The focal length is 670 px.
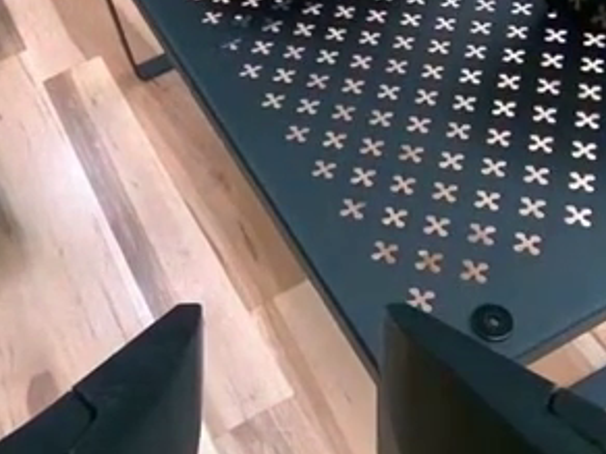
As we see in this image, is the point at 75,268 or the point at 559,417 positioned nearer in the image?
the point at 559,417

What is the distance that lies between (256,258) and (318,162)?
0.168 m

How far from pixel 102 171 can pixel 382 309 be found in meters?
0.275

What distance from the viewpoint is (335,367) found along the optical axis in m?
0.322

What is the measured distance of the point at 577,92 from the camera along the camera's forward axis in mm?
203

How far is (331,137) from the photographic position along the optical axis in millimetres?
202

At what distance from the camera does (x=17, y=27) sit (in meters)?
0.480

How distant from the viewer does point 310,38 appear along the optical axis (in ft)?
0.743

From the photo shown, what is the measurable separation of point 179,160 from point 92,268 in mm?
84

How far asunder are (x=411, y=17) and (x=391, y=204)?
7.7 cm

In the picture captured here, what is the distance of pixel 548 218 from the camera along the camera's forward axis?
0.181 metres

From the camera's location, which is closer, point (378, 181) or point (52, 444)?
point (52, 444)

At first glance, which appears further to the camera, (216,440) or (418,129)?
(216,440)

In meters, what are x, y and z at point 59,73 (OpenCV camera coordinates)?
(-0.169, -0.107, 0.450)

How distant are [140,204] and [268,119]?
19.5cm

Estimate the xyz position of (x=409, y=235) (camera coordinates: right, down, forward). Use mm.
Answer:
(28, 2, 181)

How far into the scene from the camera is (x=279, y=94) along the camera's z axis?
0.213 meters

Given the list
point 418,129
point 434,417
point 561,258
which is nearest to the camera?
point 434,417

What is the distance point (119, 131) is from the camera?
1.366 ft

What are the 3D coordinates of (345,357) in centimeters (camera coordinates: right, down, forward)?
(1.9, 6.2, 32.5)

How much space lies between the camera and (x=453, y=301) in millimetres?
170

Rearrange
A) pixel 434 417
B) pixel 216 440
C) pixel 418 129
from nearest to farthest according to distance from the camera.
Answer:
pixel 434 417 → pixel 418 129 → pixel 216 440
